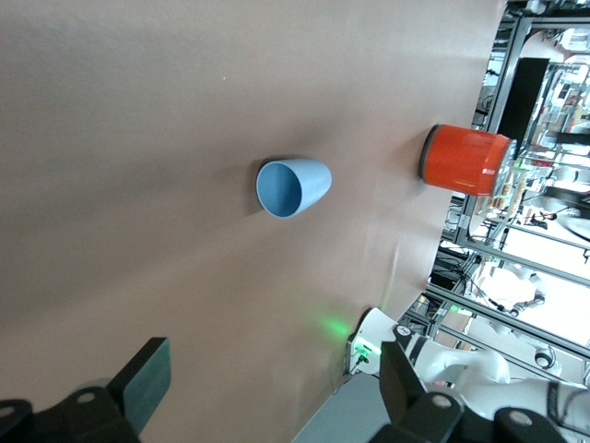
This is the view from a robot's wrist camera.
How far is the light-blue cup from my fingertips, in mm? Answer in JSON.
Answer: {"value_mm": 375}
